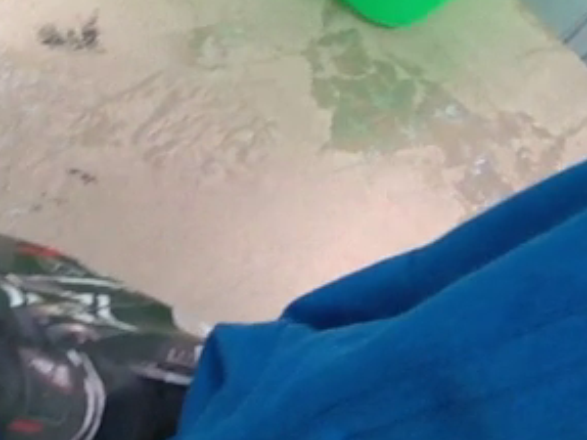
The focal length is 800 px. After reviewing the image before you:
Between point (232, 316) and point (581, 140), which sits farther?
point (581, 140)

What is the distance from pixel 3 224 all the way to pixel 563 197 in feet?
0.731

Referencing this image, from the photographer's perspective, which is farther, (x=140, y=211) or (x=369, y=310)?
(x=140, y=211)

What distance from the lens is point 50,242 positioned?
0.984 ft

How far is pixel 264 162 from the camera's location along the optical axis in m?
0.371

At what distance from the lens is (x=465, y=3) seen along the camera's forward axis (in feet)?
1.704

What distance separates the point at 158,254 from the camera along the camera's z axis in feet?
1.047

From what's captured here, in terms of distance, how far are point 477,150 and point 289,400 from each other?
0.337 m

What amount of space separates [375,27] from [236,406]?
0.346 meters

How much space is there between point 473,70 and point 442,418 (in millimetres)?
396

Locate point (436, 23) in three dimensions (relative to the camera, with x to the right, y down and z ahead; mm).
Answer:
(88, -121, 493)

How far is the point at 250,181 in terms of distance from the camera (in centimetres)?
36.1

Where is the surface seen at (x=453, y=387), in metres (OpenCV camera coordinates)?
(0.023, 0.025, 0.117)

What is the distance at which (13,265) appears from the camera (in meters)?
0.231

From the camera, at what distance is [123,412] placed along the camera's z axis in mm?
203

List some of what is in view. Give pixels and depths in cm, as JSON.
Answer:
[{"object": "dark printed graphic", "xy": [46, 346], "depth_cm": 20.6}]

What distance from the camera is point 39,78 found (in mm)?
336

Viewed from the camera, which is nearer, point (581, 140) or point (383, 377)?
point (383, 377)
